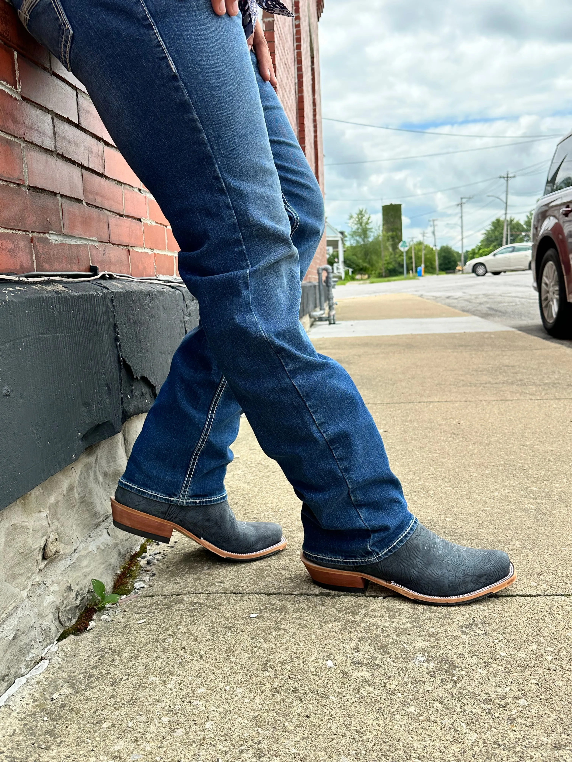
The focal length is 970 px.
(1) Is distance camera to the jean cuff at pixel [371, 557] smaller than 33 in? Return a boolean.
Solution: False
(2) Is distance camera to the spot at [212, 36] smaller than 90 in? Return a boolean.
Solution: True
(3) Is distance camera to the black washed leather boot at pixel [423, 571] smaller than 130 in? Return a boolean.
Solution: True
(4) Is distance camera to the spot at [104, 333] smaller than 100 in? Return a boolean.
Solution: True
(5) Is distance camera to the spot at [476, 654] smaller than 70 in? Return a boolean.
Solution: True
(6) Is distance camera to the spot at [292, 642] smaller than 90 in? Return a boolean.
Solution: True
